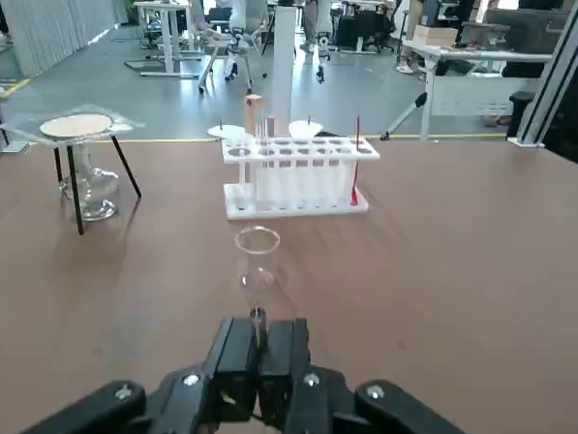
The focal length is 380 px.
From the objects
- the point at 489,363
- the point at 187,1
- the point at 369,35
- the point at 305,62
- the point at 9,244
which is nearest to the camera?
the point at 489,363

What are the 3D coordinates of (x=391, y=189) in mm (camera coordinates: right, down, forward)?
(181, -49, 664)

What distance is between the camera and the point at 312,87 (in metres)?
4.282

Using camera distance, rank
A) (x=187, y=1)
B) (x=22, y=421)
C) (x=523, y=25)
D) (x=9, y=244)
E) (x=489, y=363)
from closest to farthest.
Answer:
(x=22, y=421)
(x=489, y=363)
(x=9, y=244)
(x=523, y=25)
(x=187, y=1)

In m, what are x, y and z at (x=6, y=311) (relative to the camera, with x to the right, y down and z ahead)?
(-0.291, 0.097, 0.380)

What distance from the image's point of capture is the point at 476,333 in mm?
396

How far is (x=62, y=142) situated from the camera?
42.9 cm

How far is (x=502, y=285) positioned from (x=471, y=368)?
153 millimetres

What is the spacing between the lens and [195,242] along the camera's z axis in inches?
19.57

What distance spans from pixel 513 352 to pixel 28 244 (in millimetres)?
578

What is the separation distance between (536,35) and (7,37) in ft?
20.162

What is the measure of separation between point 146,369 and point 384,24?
737.5 centimetres

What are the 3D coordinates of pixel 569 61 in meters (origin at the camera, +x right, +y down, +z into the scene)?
(0.594, -0.329, 0.791)

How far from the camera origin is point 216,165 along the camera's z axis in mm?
697

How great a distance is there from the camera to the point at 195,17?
3993 mm

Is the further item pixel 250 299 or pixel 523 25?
pixel 523 25

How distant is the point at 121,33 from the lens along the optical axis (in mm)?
6798

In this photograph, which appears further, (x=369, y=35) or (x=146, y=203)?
(x=369, y=35)

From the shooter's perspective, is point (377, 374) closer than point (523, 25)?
Yes

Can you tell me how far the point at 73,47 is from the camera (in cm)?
502.3

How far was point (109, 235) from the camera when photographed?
49.8 cm

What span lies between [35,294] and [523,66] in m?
3.895

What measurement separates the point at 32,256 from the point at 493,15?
9.405ft
